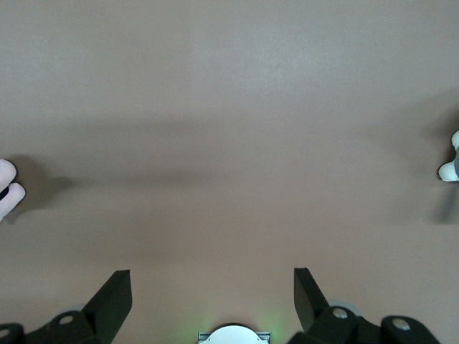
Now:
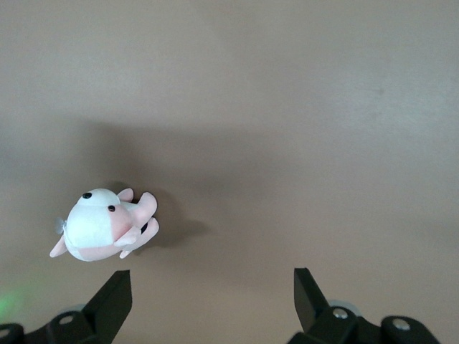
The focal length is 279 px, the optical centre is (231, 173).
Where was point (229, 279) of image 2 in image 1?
[105, 223]
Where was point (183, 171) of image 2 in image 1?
[33, 132]
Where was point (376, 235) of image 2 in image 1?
[214, 156]
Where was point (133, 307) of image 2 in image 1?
[24, 273]
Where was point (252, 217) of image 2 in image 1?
[109, 162]
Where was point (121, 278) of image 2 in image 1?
on the gripper
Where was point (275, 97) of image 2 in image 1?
[99, 47]
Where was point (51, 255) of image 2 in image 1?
out of view
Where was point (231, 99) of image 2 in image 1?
[58, 54]
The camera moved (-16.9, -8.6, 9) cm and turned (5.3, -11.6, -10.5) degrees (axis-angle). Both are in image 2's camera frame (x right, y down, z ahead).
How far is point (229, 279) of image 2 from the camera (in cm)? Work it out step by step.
Same point in image 1: (105, 223)
Lens distortion: small
Corrected for the turn = (105, 223) rotated by (-5.3, 11.6, 10.5) degrees = (158, 228)
Disparity in x = 158 − 229 = -71 px
Pixels from centre = 158 − 231 = -73 px
Depth = (focal length × move right − pixels from centre × move ahead) ÷ disparity = (279 × (-16.9) − (-73) × 9) ÷ (-71) = (-4715.1 − (-657)) ÷ (-71) = -4058.1 ÷ (-71) = 57.2 cm
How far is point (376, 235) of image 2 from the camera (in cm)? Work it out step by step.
Same point in image 1: (214, 156)
Lens distortion: small
Corrected for the turn = (214, 156) rotated by (-5.3, 11.6, 10.5) degrees = (272, 184)
Disparity in x = 272 − 376 = -104 px
Pixels from centre = 272 − 231 = 41 px
Depth = (focal length × move right − pixels from centre × move ahead) ÷ disparity = (279 × (-16.9) − 41 × 9) ÷ (-104) = (-4715.1 − 369) ÷ (-104) = -5084.1 ÷ (-104) = 48.9 cm
